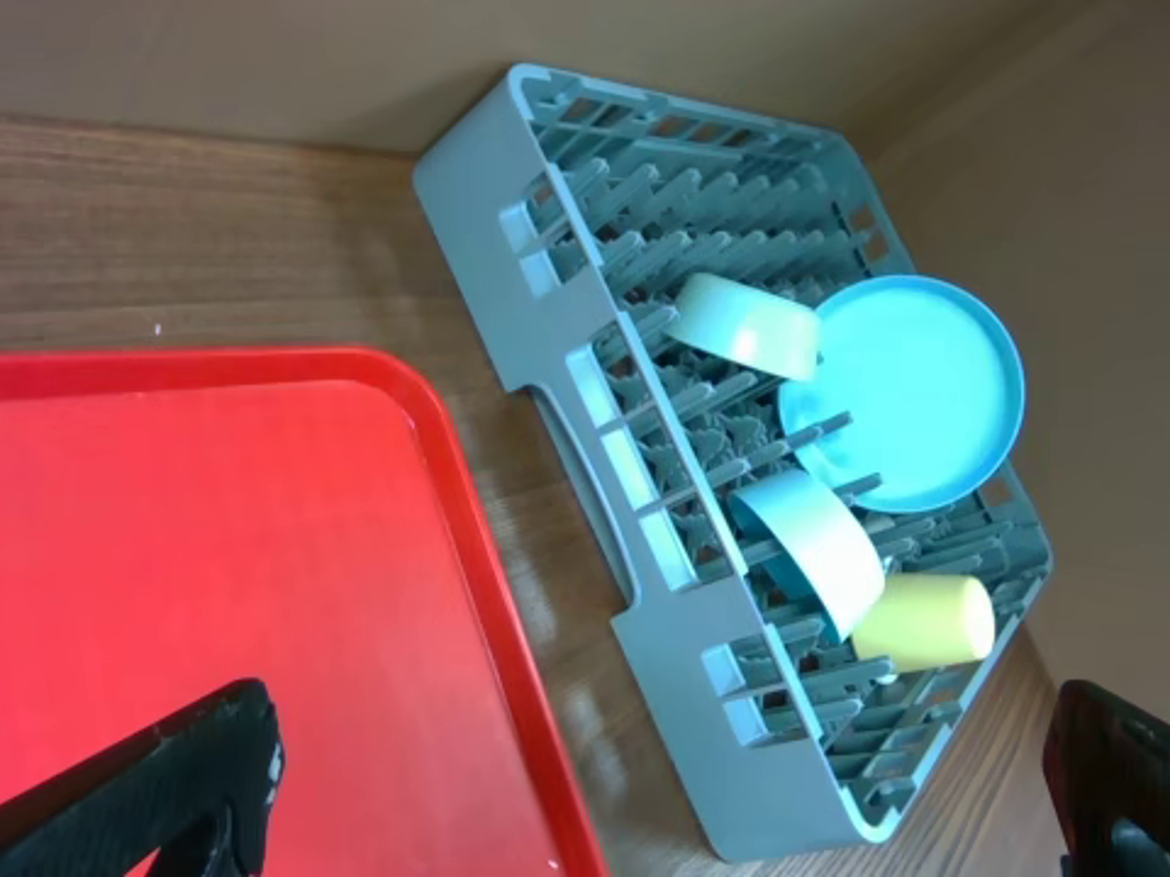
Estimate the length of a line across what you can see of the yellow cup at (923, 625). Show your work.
Real span ≈ 6.4 cm
Edge pixels: (923, 576), (923, 668)
Span in pixels = 668 - 576 = 92 px
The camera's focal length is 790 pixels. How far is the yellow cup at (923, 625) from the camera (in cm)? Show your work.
Distance = focal length × real span / span in pixels = 790 × 6.4 / 92 = 55.0 cm
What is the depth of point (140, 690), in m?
0.300
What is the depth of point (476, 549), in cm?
41.8
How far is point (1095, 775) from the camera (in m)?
0.085
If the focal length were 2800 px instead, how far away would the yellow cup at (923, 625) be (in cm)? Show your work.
Distance = focal length × real span / span in pixels = 2800 × 6.4 / 92 = 194.8 cm
